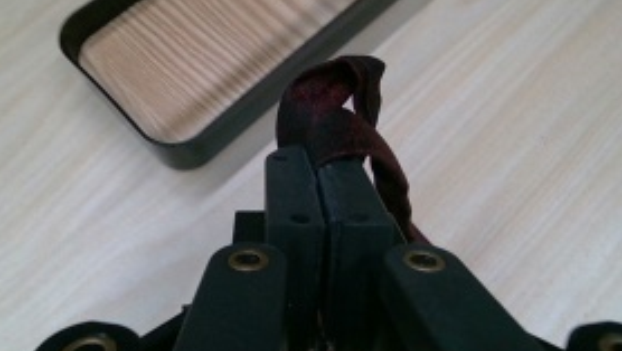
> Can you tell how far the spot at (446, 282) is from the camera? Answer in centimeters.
It's 7.3 centimeters away.
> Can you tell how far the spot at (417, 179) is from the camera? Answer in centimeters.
24.0 centimeters.
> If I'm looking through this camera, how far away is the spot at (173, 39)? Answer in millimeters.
Approximately 258 millimeters.
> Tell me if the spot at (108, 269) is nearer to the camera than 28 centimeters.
Yes
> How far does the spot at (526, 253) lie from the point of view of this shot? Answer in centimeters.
Around 22.8 centimeters.
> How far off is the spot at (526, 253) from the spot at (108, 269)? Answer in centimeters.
They're about 19.4 centimeters apart.
